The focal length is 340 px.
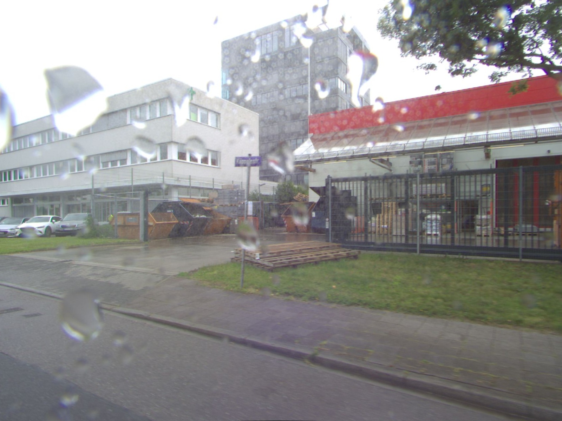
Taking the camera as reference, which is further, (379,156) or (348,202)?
(379,156)

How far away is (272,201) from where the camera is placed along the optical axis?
35925mm

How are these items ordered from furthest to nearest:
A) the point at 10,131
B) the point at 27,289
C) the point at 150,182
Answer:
the point at 10,131
the point at 150,182
the point at 27,289

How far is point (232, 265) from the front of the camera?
8.97 m

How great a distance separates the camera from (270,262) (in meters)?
9.45

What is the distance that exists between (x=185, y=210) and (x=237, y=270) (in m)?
12.9

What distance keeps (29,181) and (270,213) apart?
100 feet

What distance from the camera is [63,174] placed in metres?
37.8

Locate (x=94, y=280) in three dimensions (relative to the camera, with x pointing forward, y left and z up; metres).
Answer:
(8.44, 4.61, -1.66)

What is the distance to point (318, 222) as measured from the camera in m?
22.6

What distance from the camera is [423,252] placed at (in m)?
10.4

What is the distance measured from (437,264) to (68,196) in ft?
134

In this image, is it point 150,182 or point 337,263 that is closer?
point 337,263

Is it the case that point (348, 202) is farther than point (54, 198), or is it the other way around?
point (54, 198)

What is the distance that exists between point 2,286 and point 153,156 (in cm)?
2768

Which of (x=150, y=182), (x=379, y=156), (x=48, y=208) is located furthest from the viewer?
(x=48, y=208)

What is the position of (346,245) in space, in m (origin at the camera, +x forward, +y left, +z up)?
(11.72, -2.23, -1.14)

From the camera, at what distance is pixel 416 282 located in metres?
7.20

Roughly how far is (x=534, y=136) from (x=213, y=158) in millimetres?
30027

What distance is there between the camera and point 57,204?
3921 cm

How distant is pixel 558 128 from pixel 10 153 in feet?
184

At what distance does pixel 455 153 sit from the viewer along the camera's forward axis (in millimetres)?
22152

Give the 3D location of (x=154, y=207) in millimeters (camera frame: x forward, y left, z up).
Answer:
(23288, 8561, 187)
